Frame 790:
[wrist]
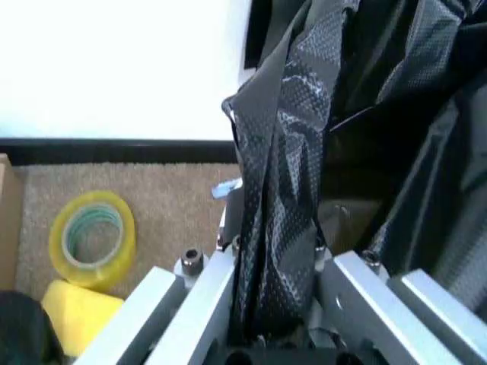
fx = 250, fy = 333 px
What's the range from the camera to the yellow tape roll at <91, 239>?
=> 43.7 centimetres.
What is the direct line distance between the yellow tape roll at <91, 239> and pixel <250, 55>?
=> 36.0 centimetres.
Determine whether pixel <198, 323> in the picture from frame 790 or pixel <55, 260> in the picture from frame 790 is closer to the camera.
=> Pixel <198, 323> in the picture from frame 790.
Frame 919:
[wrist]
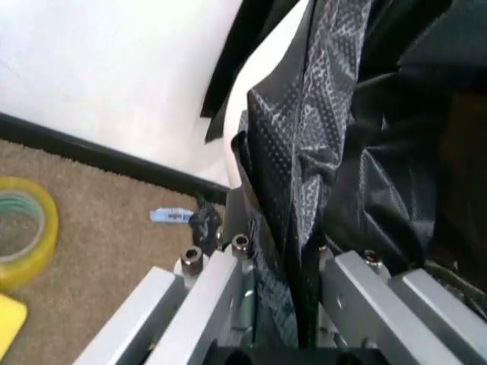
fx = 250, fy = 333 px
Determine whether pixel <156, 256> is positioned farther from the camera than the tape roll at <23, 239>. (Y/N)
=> Y.
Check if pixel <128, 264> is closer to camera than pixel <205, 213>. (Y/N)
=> Y.
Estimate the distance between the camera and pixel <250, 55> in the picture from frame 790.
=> 37.9 centimetres.
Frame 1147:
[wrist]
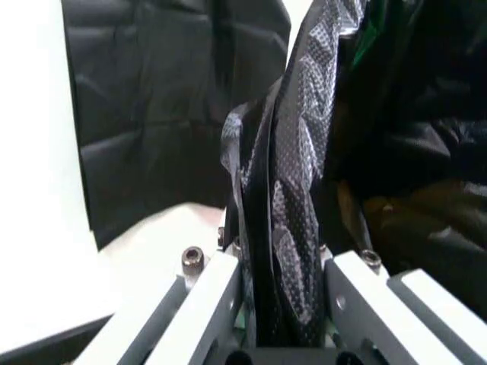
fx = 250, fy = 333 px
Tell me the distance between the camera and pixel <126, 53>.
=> 30.2 centimetres.
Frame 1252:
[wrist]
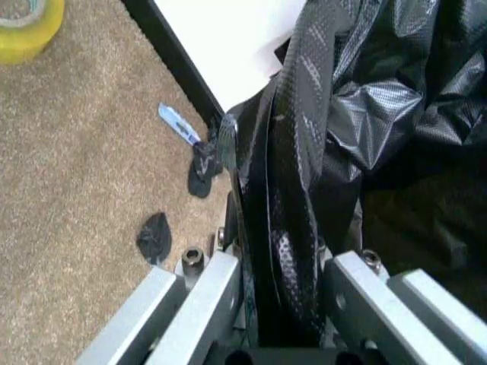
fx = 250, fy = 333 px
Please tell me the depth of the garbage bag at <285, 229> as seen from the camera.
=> 8.7 centimetres.
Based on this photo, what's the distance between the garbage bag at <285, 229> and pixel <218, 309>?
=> 3.1 centimetres.
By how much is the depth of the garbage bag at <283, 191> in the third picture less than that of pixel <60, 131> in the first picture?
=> 34.2 centimetres.
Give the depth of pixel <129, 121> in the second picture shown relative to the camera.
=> 44.0 centimetres.
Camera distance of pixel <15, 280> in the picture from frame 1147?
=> 35.5 centimetres.
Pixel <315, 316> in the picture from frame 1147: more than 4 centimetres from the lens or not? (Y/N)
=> Y.
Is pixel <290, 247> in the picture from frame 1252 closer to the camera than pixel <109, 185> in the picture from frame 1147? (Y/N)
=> Y.
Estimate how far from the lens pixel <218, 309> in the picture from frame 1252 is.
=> 7.4 centimetres.
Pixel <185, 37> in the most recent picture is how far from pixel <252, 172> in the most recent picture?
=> 37.2 centimetres.
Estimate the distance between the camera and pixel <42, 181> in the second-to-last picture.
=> 33.1 centimetres.
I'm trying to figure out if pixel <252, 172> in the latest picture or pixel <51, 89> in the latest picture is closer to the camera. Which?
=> Pixel <252, 172> in the latest picture.
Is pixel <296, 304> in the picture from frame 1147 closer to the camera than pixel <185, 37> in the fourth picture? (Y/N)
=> Y.
